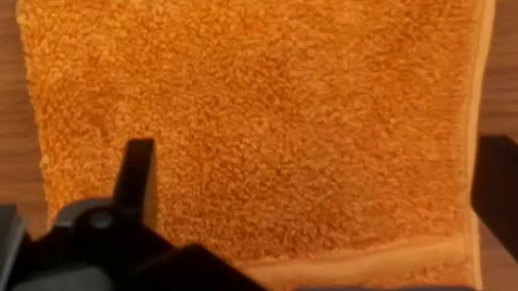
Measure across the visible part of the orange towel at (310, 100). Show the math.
Real size: about 18.7 cm
Edges: (36, 111), (479, 94)
Apparent size = sqrt((479 - 36)^2 + (111 - 94)^2) = 443 px
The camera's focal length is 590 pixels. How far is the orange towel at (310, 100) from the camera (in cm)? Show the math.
Distance = focal length * real size / apparent size = 590 * 18.7 / 443 = 24.9 cm
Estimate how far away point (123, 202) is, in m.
0.124
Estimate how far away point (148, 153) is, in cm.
14.6
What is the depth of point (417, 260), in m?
0.273
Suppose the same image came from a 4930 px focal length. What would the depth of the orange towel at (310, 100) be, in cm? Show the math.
Distance = focal length * real size / apparent size = 4930 * 18.7 / 443 = 208.1 cm
